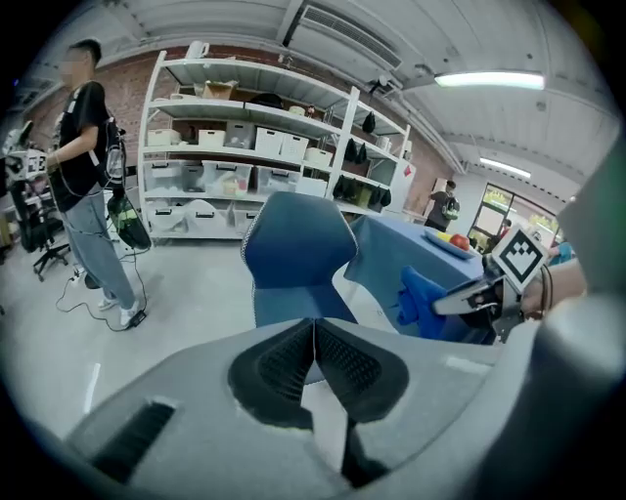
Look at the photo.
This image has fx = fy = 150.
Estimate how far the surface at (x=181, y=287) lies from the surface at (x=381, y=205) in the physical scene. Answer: 8.5 ft
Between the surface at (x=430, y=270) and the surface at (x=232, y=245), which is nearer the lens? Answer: The surface at (x=430, y=270)
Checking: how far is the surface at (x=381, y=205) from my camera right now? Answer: 6.9 ft
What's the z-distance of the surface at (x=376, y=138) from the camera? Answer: 6.9 ft
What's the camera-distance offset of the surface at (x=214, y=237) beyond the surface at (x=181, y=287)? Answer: 1.6 ft
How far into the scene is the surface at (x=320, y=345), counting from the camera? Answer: 0.3 ft
